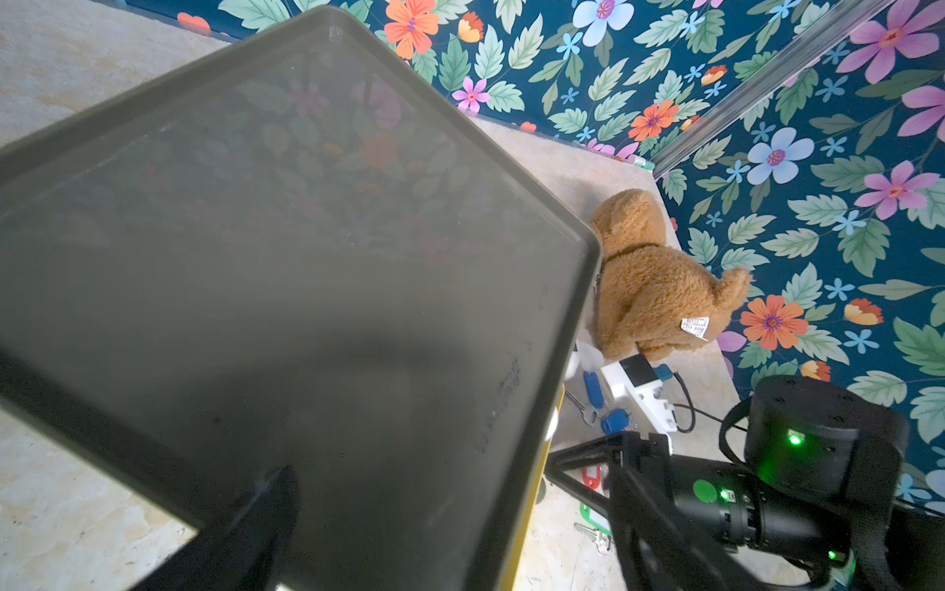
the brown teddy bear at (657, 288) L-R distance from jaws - 24.7 centimetres to the right
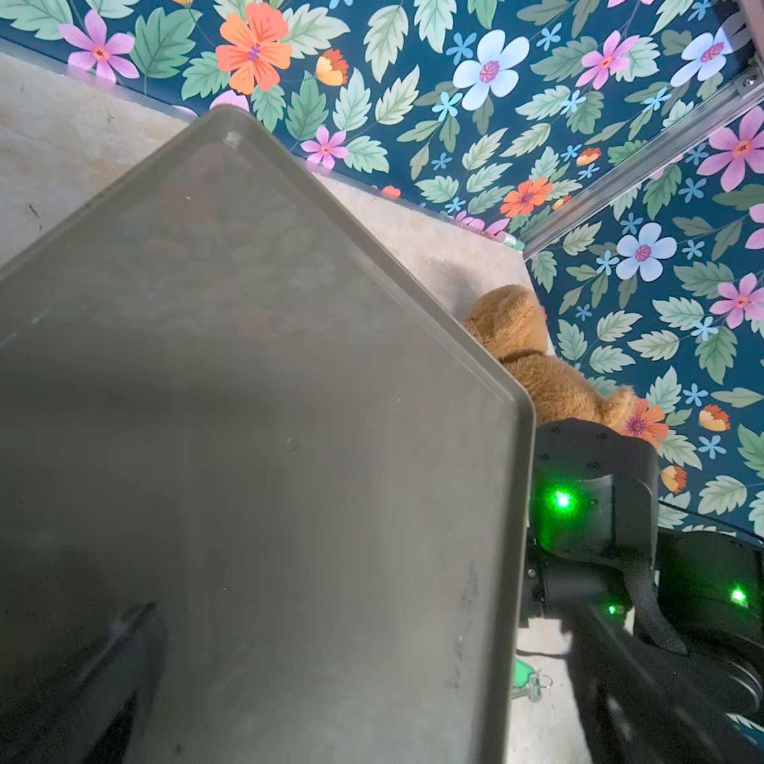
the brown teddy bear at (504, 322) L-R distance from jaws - 15.5 centimetres to the right
